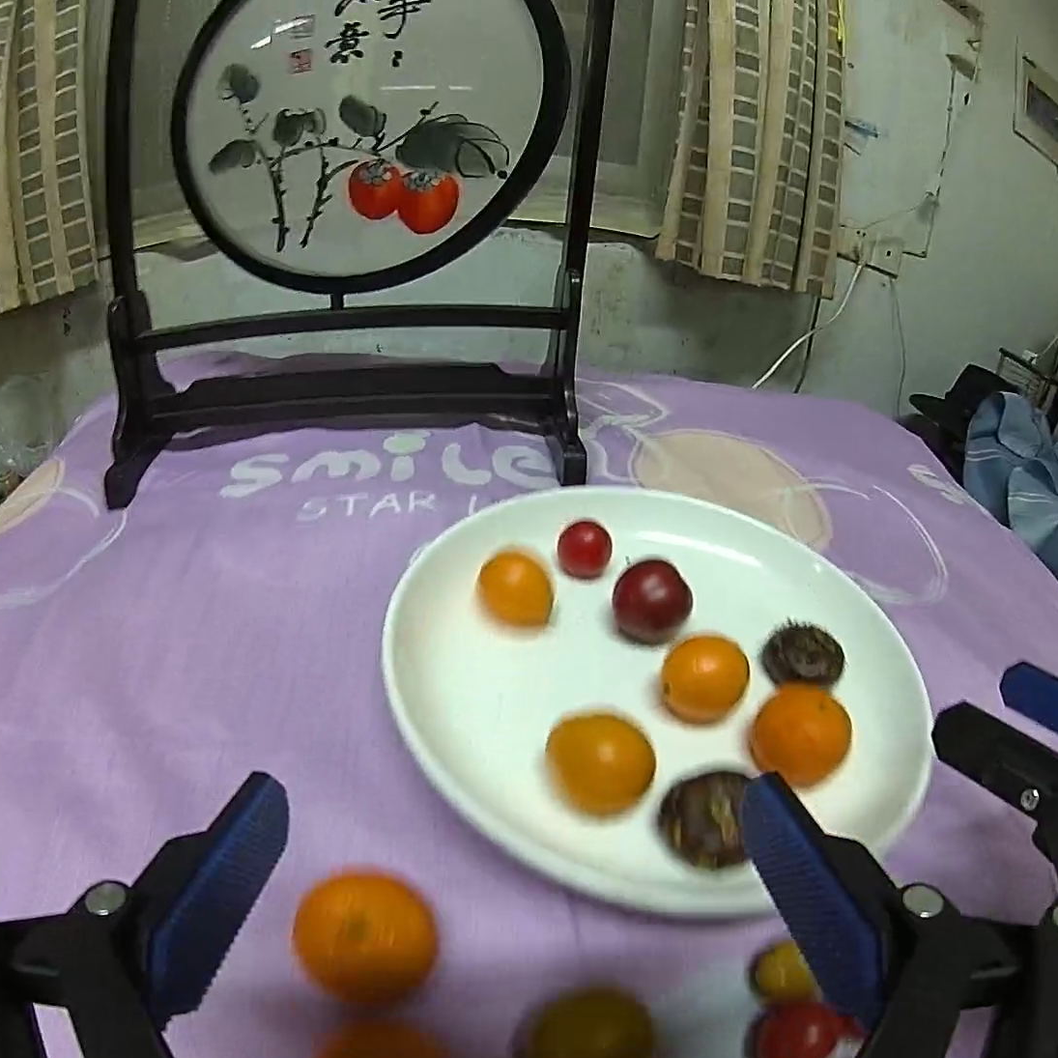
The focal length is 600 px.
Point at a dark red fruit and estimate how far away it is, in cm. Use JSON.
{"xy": [654, 601], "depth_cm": 27.0}
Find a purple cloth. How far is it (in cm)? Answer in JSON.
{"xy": [96, 671], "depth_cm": 24.2}
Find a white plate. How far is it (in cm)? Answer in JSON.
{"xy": [476, 692], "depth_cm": 25.7}
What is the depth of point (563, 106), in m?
0.259
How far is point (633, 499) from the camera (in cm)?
34.6
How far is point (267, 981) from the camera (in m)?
0.157
